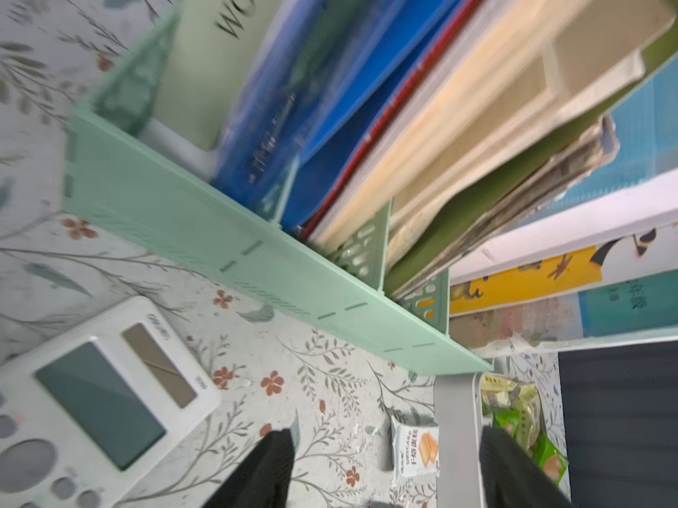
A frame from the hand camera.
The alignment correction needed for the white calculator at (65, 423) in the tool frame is 15cm to the left and 3cm down.
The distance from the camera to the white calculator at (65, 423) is 14cm.
